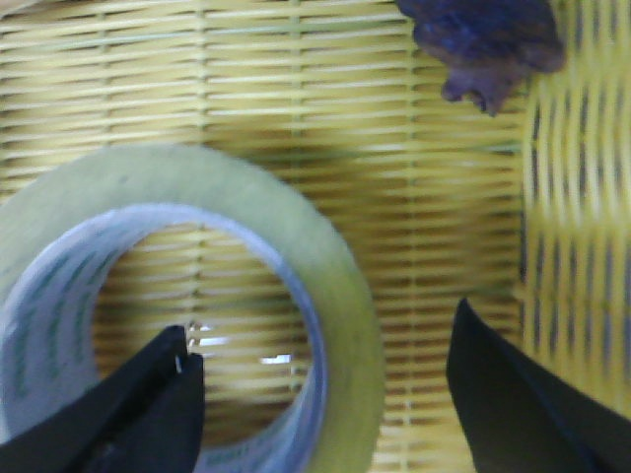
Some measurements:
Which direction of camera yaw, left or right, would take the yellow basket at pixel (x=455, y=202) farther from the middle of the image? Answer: left
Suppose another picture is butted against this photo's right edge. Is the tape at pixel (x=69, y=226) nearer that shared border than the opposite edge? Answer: no
